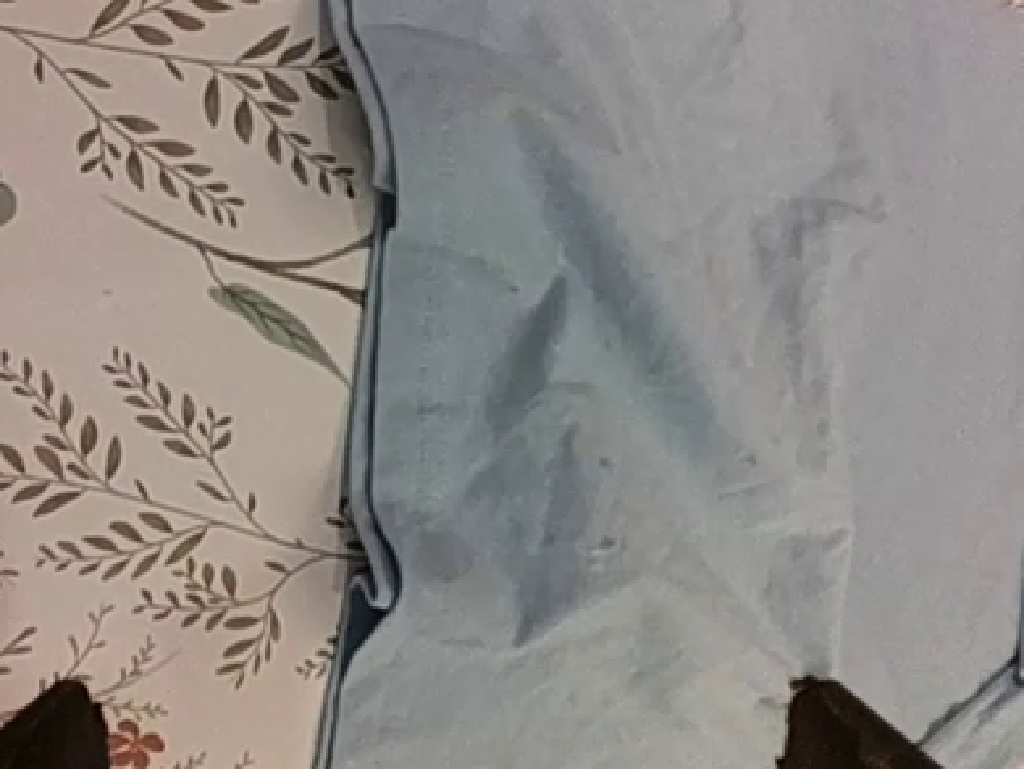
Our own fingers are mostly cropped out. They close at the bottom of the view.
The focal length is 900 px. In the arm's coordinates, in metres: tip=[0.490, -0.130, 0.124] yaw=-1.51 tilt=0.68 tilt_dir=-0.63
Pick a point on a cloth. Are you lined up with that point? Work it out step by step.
Cloth: pixel (778, 279)
Spot straight below the gripper: (207, 531)
Error right in the image ~ 0.190 m
Error up in the image ~ 0.066 m
Image right, in the arm's axes = (cos(yaw), sin(yaw)) = (cos(-1.51), sin(-1.51)) = (0.061, -0.998)
Image up, in the arm's axes = (-sin(yaw), cos(yaw)) = (0.998, 0.061)
Move = error right * image right + error up * image up = 0.190 * (0.061, -0.998) + 0.066 * (0.998, 0.061) = (0.077, -0.186) m
New position = tip + move = (0.490, -0.130) + (0.077, -0.186) = (0.567, -0.316) m
Distance to move = sqrt(0.077**2 + (-0.186)**2) = 0.201 m
Lined up (within 0.02 m)? 0.201 >= 0.02, so no
